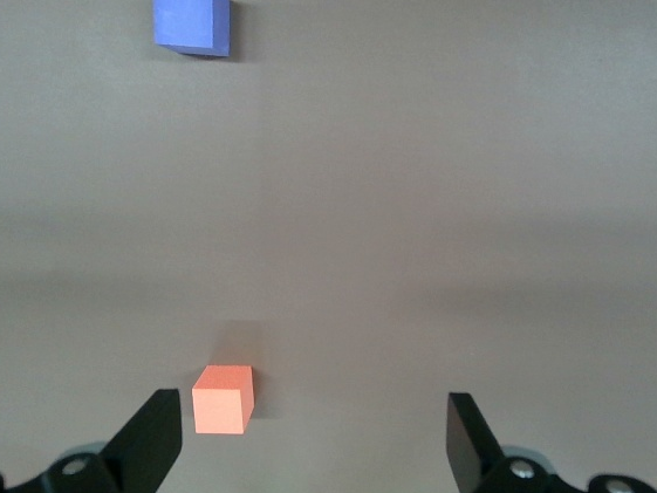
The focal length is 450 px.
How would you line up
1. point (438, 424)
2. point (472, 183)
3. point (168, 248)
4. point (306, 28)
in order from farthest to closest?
point (438, 424) → point (168, 248) → point (472, 183) → point (306, 28)

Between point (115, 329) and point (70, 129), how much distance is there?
26.0 cm

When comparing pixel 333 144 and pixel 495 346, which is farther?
pixel 495 346

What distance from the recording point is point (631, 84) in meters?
0.49

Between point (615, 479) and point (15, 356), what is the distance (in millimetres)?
730

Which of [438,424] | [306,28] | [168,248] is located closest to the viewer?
[306,28]

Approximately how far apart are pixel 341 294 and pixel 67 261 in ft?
1.16

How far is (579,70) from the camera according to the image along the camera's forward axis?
49.5 cm

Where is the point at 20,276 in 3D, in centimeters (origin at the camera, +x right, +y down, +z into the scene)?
(-39.9, 3.9, 60.1)

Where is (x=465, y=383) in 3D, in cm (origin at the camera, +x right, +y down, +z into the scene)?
(18.5, 18.4, 60.5)

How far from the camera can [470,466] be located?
4.81 inches

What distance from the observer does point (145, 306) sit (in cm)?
60.2

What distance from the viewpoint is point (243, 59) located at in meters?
0.52

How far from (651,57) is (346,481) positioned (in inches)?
26.42

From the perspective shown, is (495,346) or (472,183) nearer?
(472,183)

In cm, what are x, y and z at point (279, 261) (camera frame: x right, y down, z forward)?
(-6.2, 1.9, 57.5)

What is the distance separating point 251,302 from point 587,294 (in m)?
0.43

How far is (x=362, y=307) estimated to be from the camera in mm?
585

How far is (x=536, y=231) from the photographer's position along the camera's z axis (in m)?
0.55

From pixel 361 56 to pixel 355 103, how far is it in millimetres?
52

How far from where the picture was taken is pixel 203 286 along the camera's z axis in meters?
0.59

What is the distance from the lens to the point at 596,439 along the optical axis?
61.8 cm

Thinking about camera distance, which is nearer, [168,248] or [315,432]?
[168,248]
